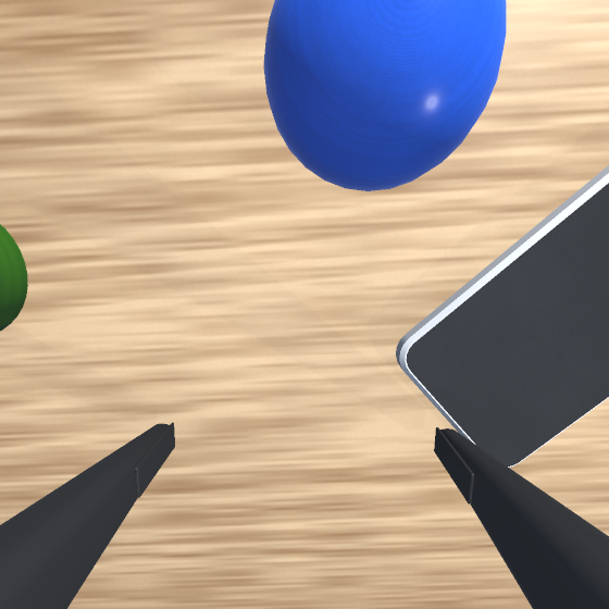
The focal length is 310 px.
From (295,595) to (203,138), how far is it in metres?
0.20

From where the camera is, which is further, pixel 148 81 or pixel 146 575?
pixel 146 575

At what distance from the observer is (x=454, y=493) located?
0.13 meters

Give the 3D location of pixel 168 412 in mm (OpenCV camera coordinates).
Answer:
(-56, 44, 128)

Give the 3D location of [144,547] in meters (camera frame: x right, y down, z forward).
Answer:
(-0.071, 0.107, 0.139)

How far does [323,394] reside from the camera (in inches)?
4.97

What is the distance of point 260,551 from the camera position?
0.456 feet

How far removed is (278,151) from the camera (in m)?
0.11

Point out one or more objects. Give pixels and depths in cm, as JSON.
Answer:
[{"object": "phone", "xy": [523, 334], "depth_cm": 11.3}, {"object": "ball", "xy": [380, 83], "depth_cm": 5.9}]

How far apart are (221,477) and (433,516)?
92 mm

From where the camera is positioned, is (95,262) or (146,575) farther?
(146,575)

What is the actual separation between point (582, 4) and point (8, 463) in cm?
27.3

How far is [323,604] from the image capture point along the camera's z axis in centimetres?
14.3

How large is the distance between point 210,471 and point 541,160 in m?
0.17

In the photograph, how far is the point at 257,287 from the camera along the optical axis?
11.9cm

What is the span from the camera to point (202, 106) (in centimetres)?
10.9

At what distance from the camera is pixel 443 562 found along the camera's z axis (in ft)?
0.46
